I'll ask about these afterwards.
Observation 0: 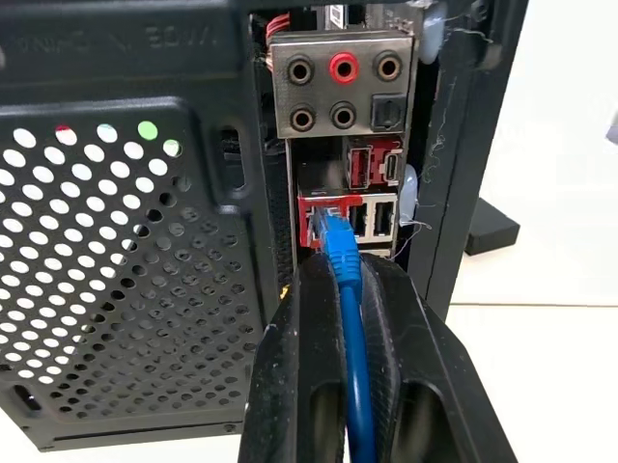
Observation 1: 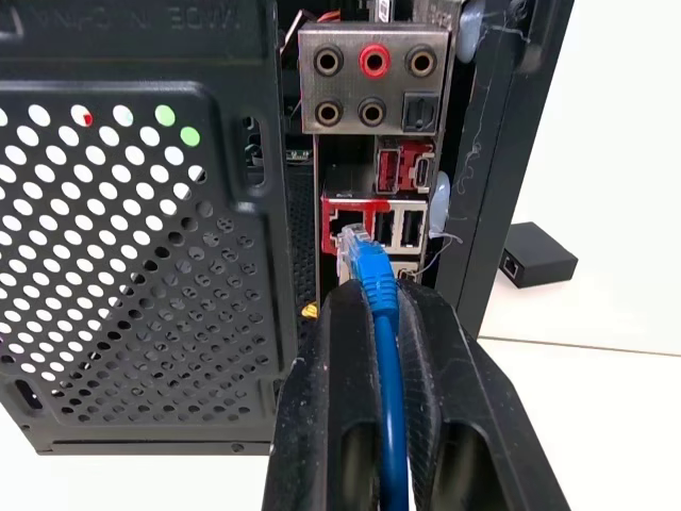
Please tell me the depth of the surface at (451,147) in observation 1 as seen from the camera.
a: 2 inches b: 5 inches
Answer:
b
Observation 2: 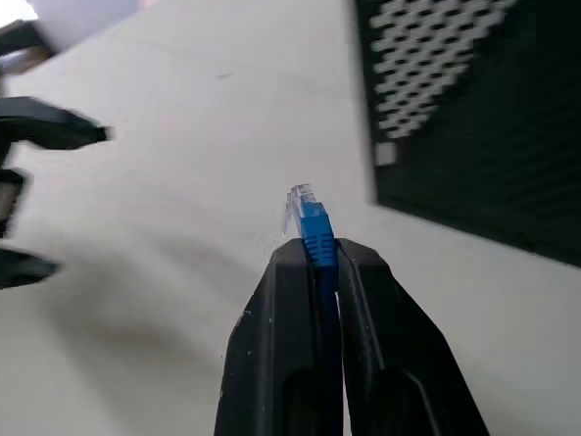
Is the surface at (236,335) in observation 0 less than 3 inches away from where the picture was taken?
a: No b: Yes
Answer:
a
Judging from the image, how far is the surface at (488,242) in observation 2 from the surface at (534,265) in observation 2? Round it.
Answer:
1 inch
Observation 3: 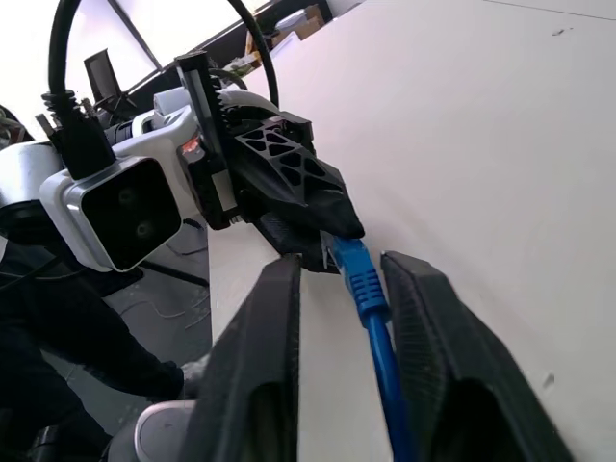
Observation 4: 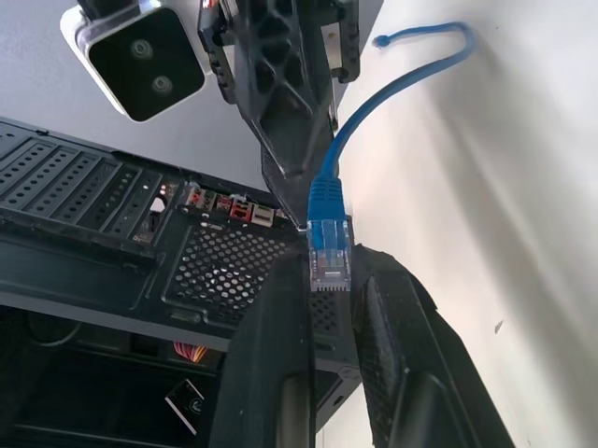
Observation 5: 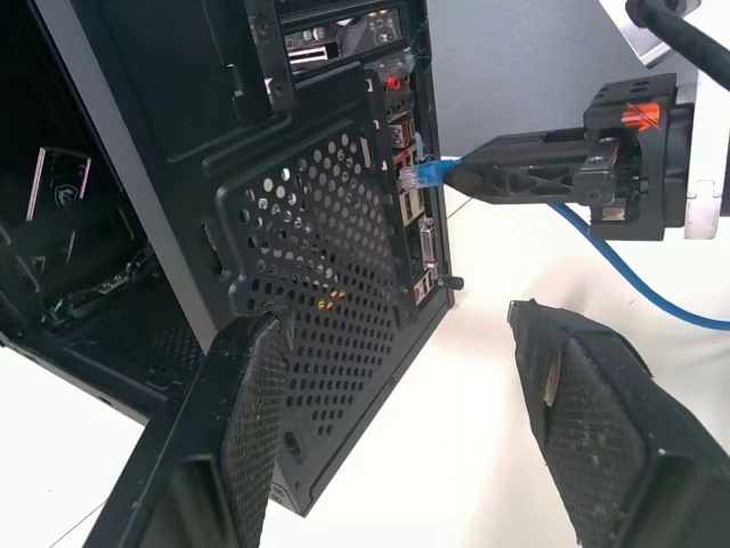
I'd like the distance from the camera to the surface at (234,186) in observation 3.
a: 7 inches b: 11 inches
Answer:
a
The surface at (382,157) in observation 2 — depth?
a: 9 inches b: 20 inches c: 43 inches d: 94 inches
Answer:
a
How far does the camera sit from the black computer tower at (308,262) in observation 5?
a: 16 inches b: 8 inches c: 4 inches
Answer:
b
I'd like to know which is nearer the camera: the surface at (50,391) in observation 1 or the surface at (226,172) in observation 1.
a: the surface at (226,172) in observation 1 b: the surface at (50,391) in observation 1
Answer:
a
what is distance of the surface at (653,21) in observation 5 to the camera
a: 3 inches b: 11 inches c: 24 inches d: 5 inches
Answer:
d
